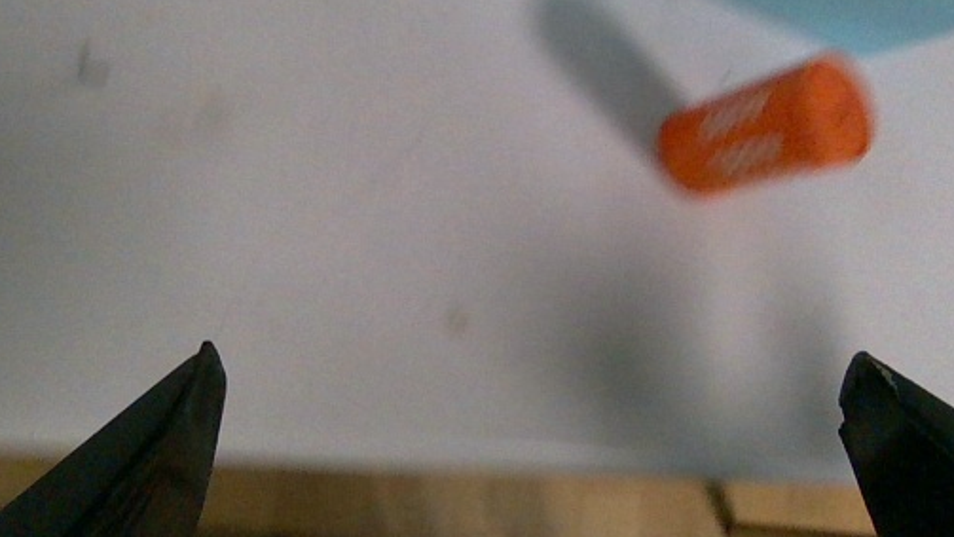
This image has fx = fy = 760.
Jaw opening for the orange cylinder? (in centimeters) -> 4.1
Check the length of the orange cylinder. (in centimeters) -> 9.1
